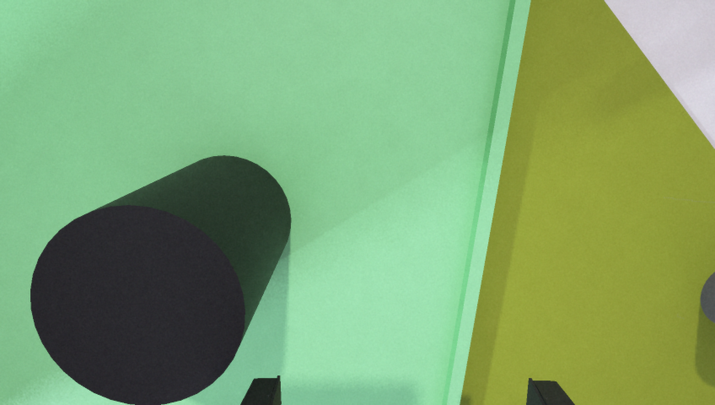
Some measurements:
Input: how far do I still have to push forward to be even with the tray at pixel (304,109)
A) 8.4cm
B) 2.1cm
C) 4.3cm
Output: A) 8.4cm
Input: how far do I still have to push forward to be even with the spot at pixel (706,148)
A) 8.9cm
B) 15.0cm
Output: A) 8.9cm
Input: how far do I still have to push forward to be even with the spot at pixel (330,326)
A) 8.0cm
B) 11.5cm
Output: A) 8.0cm
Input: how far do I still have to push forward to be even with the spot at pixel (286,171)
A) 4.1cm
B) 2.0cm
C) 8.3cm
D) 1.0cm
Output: C) 8.3cm
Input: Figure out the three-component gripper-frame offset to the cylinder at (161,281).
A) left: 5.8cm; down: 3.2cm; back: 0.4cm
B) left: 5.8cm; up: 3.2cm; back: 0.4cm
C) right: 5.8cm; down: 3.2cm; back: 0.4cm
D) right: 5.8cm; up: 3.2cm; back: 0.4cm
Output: B) left: 5.8cm; up: 3.2cm; back: 0.4cm
